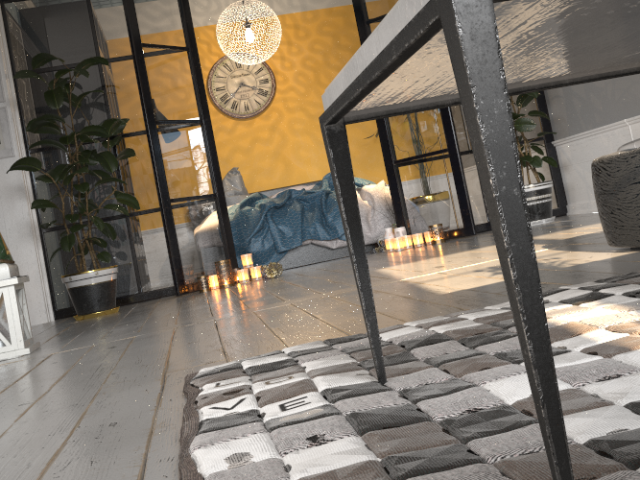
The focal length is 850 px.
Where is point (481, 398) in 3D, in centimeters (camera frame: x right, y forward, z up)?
(22, 116, -21)

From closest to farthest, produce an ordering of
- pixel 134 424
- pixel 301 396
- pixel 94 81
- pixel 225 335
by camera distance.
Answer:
pixel 301 396 → pixel 134 424 → pixel 225 335 → pixel 94 81

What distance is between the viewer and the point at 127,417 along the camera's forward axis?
1692mm

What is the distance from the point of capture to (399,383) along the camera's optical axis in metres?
1.36

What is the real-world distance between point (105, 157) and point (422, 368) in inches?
184

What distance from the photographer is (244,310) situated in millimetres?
3640

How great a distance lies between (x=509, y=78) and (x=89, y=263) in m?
5.28

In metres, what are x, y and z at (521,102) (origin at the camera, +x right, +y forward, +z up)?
(1.54, 6.38, 1.05)

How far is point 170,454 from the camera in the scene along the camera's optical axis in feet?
4.25

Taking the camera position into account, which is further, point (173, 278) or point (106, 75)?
point (106, 75)

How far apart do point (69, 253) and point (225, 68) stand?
346 centimetres

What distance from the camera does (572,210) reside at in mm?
6632

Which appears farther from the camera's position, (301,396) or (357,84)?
(301,396)

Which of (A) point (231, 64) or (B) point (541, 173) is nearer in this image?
(B) point (541, 173)

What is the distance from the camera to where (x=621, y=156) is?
2.80 m

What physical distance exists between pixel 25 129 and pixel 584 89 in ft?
13.3

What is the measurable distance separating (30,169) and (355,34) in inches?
189

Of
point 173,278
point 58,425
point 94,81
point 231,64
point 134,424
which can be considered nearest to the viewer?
point 134,424

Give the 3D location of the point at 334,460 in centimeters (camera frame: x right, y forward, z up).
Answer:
(2, 100, -25)

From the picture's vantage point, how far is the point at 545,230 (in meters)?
5.15

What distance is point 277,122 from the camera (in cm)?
907

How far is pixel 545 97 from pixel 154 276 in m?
3.35

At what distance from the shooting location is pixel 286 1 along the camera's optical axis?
9098mm
